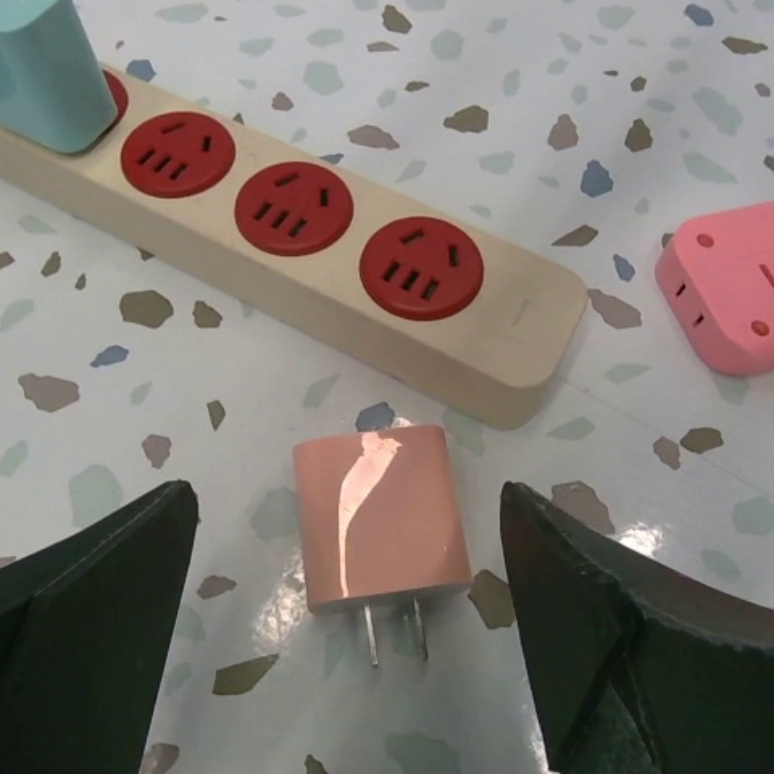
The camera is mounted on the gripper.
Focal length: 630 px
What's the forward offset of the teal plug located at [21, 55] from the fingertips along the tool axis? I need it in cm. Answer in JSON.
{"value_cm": 10.1}
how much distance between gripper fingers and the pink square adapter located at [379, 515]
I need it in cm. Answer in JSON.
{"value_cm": 1.3}
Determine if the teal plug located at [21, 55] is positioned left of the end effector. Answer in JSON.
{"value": true}
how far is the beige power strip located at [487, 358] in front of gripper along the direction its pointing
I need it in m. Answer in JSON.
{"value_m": 0.043}
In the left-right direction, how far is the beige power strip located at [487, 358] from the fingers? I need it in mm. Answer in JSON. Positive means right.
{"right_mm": 38}
